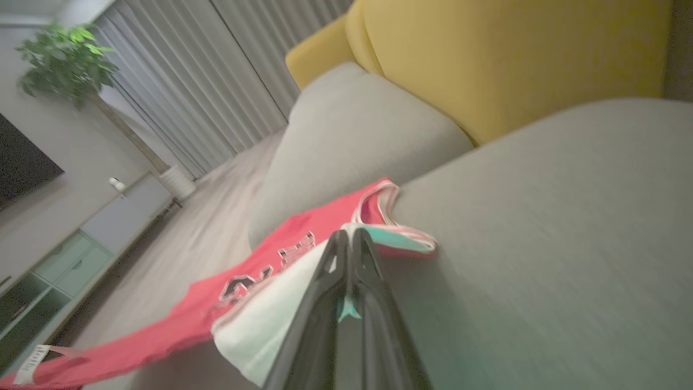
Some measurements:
Q: What's the camera's distance to the point at <158, 298>?
A: 1.48 m
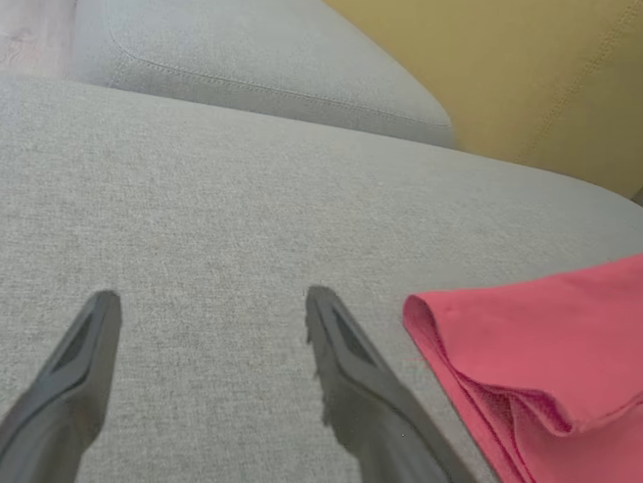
Q: What's the camera's distance to the point at <564, 448>?
A: 0.23 m
